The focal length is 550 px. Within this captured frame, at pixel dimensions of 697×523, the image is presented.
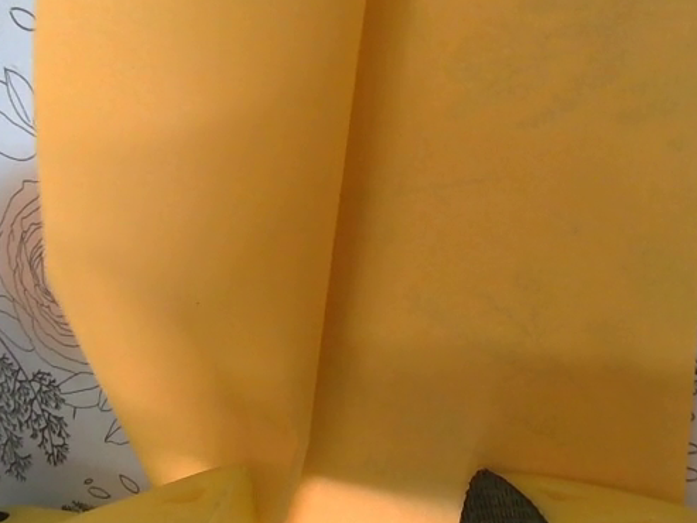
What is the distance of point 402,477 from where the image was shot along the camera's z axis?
93mm

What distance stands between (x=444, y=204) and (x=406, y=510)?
2.10 inches

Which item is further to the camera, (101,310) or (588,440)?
(101,310)

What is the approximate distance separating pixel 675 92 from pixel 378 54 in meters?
0.04

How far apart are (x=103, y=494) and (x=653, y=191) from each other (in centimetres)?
12.4

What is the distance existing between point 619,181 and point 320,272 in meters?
0.05

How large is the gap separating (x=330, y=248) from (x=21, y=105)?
0.07 meters

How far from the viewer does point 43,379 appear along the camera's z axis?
123 millimetres

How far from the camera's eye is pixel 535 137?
0.243ft

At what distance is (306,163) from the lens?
8.4 centimetres

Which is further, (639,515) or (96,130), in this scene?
(96,130)

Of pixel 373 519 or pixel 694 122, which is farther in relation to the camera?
pixel 373 519

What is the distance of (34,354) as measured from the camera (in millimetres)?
122

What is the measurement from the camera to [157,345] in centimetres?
10.0

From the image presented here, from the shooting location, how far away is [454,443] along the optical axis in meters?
0.09

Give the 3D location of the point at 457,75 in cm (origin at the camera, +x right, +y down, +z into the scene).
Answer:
(1.5, -2.6, 7.6)

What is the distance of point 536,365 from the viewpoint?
80 mm

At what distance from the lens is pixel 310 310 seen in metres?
0.09

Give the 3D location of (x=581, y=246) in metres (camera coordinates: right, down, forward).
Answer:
(0.032, -0.002, 0.074)

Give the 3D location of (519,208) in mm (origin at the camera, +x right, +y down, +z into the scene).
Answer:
(24, -7, 77)

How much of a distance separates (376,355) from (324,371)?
0.034ft
